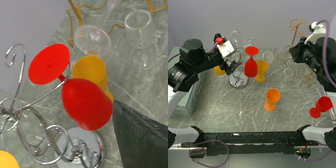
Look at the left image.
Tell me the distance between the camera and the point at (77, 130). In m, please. 0.607m
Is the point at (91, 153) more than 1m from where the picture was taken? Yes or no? no
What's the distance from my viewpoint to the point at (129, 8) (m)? 0.771m
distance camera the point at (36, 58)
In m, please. 0.336m
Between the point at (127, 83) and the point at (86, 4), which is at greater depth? the point at (86, 4)
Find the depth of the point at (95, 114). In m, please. 0.379m
